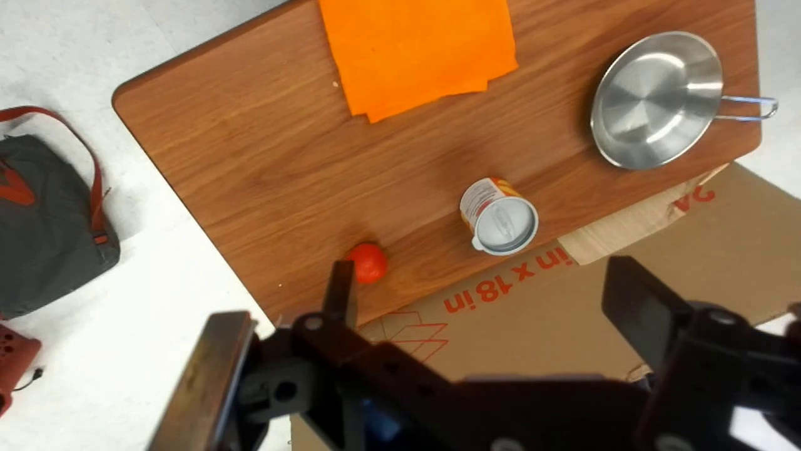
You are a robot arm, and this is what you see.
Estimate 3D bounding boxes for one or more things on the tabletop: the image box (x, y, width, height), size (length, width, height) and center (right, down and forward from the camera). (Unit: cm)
- tin can: [460, 177, 79, 79], [6.9, 6.7, 5.9], [9.8, -1.3, 48.3] cm
- stainless steel pan: [591, 31, 187, 139], [17.3, 13.2, 1.5], [28.2, -13.7, 47.9] cm

